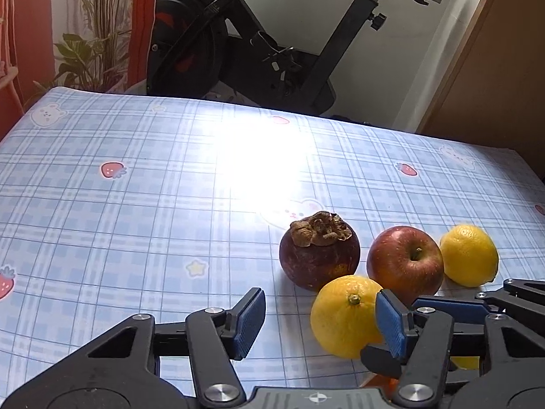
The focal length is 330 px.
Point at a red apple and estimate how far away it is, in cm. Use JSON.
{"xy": [405, 260], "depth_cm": 23.6}
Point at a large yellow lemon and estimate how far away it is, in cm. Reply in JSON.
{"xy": [343, 323], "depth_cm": 18.7}
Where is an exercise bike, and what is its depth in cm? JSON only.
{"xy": [194, 54], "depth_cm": 97.5}
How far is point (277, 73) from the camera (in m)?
0.976
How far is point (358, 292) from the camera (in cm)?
19.2
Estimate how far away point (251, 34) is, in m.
0.895
